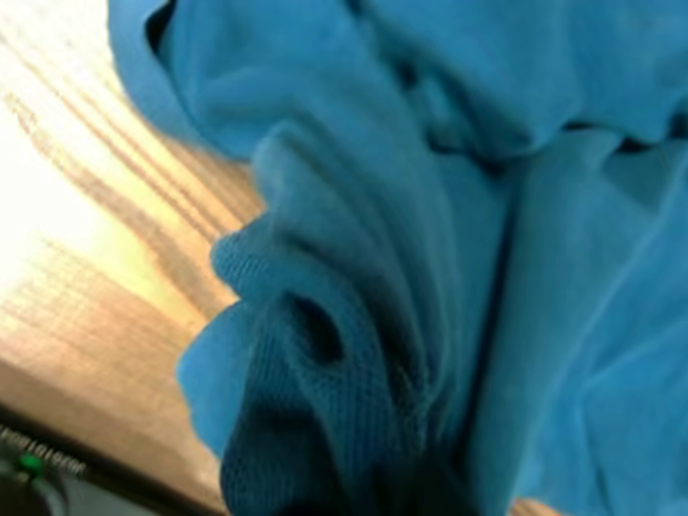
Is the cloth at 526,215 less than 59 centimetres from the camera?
yes
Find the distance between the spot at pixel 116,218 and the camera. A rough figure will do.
23 centimetres
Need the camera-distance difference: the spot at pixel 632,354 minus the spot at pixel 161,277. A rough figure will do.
9 centimetres
